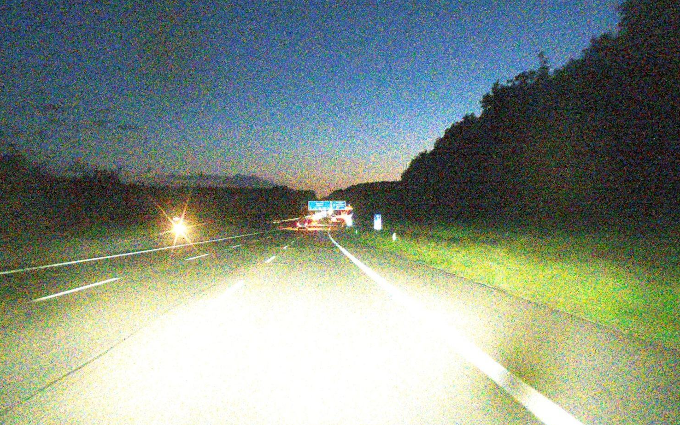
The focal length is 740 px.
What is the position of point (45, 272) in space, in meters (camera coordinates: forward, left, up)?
(23.08, 9.23, -1.79)

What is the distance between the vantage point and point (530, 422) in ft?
20.0

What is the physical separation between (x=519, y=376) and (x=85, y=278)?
15982mm

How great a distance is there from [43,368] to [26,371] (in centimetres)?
20

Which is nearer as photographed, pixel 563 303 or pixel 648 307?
pixel 648 307

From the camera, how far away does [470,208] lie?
53980mm

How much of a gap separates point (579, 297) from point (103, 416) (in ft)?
37.8

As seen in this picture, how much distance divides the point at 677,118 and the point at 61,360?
95.8ft

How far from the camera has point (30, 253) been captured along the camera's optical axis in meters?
26.8

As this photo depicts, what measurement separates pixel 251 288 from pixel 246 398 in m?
11.9

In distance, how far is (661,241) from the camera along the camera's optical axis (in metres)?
19.4

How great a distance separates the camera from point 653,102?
38.0 metres

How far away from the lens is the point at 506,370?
327 inches

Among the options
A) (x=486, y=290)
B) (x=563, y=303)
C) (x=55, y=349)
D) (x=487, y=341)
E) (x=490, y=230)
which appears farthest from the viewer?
(x=490, y=230)

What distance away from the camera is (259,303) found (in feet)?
49.7

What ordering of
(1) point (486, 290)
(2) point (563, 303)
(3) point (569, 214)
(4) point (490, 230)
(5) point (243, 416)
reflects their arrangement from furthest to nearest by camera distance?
(4) point (490, 230), (3) point (569, 214), (1) point (486, 290), (2) point (563, 303), (5) point (243, 416)

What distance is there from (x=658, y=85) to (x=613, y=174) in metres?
9.03

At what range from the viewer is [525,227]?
1371 inches

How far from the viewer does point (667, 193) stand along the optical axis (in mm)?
21236

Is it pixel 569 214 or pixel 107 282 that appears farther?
pixel 569 214

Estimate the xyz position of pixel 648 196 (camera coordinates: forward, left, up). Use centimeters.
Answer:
(2182, -897, 44)

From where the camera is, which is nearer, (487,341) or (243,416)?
(243,416)

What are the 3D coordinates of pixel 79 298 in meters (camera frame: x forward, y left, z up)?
(15.37, 5.43, -1.71)
